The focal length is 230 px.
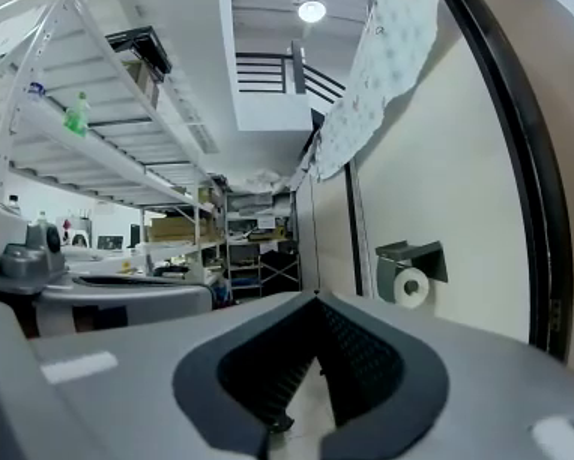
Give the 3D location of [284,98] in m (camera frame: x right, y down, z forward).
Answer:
(-0.078, -1.907, 2.973)

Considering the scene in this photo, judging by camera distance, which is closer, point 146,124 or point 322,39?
point 146,124

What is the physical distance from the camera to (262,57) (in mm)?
3117

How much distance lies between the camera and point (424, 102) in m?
0.394

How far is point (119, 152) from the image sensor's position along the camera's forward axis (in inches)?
71.56

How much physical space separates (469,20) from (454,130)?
205mm

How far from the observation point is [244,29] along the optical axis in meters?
3.635

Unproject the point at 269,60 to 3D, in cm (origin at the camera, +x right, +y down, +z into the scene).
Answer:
(-37.9, -279.2, 316.5)

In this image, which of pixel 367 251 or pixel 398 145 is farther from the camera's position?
pixel 367 251

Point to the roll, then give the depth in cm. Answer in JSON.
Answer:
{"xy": [412, 286], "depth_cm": 47.7}

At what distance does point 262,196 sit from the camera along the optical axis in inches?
146.17

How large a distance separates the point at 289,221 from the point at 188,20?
9.489 ft

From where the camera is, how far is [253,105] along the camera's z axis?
290.2 centimetres

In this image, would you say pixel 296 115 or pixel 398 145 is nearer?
pixel 398 145

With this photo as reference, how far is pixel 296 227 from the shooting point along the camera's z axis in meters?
2.928

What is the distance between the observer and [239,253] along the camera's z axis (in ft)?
12.942

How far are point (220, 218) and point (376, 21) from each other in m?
3.493

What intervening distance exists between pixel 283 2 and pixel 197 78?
10.787ft
